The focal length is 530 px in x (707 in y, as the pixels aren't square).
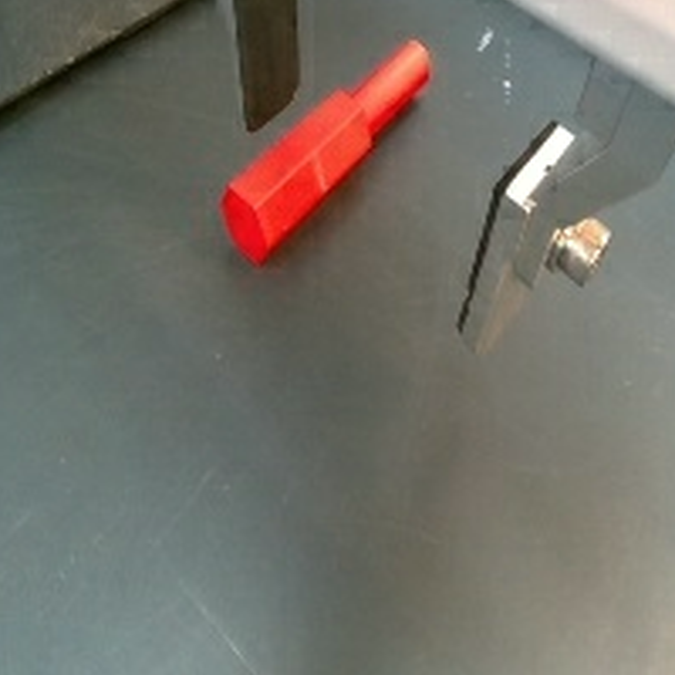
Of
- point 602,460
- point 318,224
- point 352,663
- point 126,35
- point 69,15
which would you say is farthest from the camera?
point 126,35

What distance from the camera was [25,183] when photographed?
0.615ft

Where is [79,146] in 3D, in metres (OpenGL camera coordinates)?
(-0.099, 0.055, -0.198)

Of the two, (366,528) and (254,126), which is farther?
(254,126)

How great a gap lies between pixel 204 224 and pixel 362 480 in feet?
0.290

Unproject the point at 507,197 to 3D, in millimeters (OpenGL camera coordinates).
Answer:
(34, 21, -104)

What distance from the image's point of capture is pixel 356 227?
18.7 centimetres

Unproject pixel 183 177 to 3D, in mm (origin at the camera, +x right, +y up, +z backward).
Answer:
(-57, 45, -194)

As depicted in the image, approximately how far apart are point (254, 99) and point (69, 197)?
3.11 inches

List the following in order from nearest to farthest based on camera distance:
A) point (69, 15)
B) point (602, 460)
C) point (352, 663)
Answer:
1. point (352, 663)
2. point (602, 460)
3. point (69, 15)

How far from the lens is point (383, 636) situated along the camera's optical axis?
12.7 cm

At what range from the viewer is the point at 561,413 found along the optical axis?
158 millimetres

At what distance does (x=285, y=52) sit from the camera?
158 mm

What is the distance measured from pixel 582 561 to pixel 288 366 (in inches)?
3.48

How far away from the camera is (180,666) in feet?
0.398

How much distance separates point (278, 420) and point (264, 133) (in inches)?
3.84

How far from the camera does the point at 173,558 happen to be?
0.433ft

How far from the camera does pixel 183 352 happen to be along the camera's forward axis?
159 millimetres

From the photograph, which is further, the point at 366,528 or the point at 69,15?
the point at 69,15

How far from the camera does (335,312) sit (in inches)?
6.67

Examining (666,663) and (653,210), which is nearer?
(666,663)

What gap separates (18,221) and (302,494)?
0.407 feet

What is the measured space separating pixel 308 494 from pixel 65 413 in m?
0.071
